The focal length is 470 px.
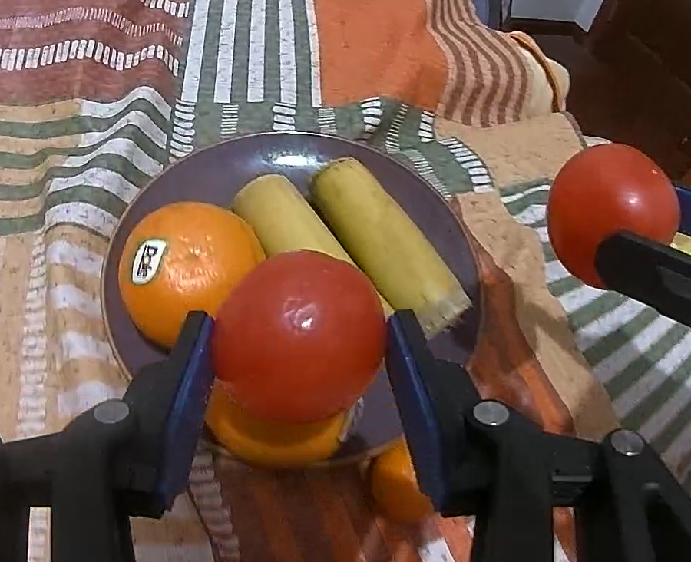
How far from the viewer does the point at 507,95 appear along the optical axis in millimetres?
410

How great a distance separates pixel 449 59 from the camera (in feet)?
1.189

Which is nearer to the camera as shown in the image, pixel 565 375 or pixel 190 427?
pixel 190 427

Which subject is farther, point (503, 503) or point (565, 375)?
point (565, 375)

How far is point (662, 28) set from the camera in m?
1.430

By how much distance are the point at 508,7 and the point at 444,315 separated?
4.576 feet

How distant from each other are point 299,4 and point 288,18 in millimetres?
25

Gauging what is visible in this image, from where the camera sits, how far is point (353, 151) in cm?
28.3

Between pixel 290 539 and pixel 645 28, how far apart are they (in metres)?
2.188

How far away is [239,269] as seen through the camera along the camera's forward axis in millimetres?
191

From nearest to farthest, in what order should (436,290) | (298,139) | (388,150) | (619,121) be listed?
1. (436,290)
2. (298,139)
3. (388,150)
4. (619,121)

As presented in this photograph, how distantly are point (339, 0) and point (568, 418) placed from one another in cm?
37.1

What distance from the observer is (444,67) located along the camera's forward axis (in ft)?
1.165

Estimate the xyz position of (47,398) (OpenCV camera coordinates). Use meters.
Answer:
(-0.140, 0.063, 0.191)

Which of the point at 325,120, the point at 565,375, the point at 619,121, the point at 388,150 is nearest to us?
the point at 565,375

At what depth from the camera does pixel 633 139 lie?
61.96 inches

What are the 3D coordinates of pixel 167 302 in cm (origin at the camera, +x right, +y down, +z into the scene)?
(-7.0, 1.0, 17.9)

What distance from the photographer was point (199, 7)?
12.86 inches

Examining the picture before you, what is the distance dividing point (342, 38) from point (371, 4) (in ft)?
0.202

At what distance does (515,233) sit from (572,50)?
2.018m

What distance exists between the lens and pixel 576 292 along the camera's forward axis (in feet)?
0.869

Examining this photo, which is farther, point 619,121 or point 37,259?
point 619,121

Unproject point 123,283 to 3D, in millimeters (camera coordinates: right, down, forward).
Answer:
(-93, 3, 184)
